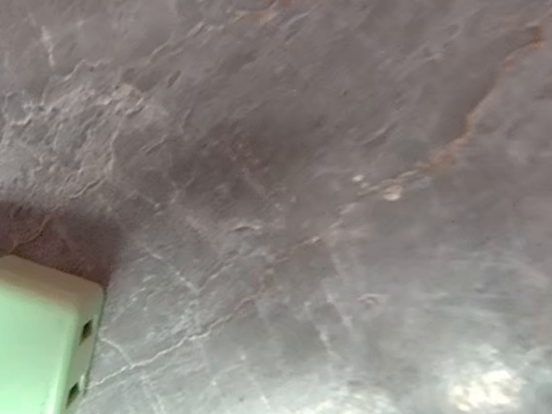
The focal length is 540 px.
The real-world distance between the spot at pixel <297, 72> and the spot at pixel <364, 108> is approximately 0.9 in.
Relative to the camera, the spot at pixel <370, 286> sits at a depth of 6.5 in.
In this image, the depth of the spot at pixel <247, 133> is roughly 6.4 in.
